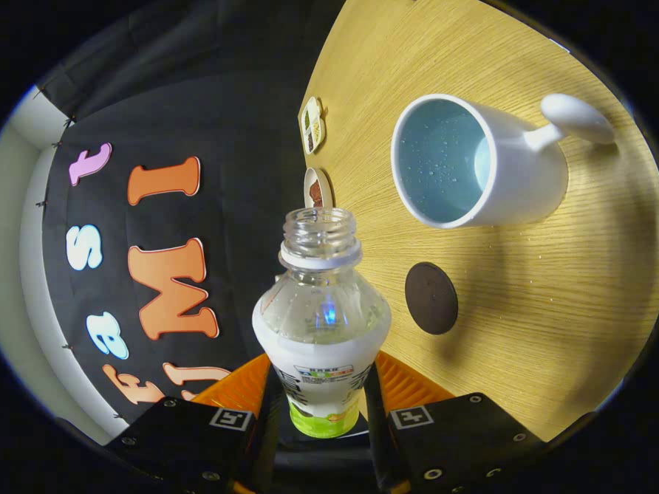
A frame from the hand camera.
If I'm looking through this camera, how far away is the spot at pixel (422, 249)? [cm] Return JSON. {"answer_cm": 31.9}
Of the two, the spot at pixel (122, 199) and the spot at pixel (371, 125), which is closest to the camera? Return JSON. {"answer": "spot at pixel (371, 125)"}
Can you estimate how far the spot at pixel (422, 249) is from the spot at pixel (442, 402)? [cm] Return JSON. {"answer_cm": 27.2}
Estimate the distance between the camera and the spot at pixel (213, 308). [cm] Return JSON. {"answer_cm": 70.9}
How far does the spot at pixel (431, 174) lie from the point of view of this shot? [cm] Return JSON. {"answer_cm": 16.3}
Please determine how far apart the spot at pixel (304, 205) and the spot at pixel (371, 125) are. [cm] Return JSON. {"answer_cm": 47.2}
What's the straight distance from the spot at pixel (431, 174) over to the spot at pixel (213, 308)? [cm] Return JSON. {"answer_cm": 76.8}
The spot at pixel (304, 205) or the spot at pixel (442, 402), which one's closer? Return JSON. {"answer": "spot at pixel (442, 402)"}
